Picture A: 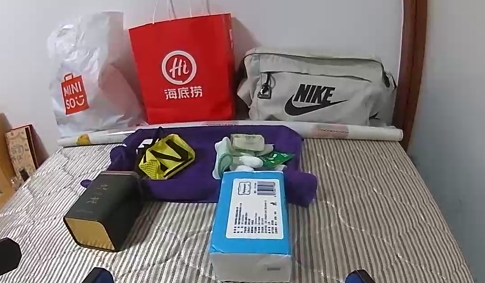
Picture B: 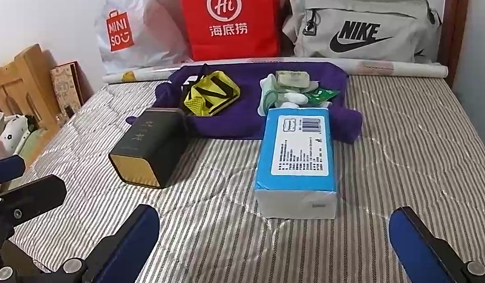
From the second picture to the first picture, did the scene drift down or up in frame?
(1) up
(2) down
(2) down
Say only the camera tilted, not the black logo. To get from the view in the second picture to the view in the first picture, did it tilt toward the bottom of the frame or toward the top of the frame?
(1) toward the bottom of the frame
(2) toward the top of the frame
(2) toward the top of the frame
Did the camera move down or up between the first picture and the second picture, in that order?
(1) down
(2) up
(1) down
